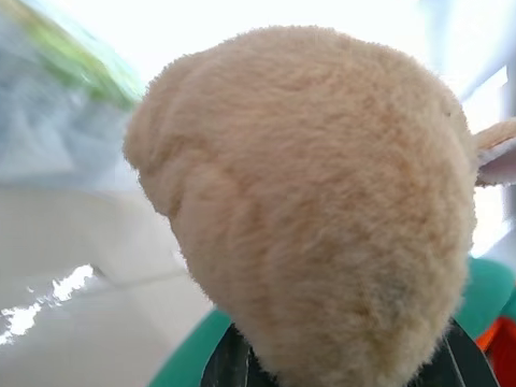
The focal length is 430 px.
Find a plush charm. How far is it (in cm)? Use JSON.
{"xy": [309, 210], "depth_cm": 5.6}
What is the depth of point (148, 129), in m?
0.072
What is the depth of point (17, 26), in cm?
35.8
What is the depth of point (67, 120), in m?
0.390
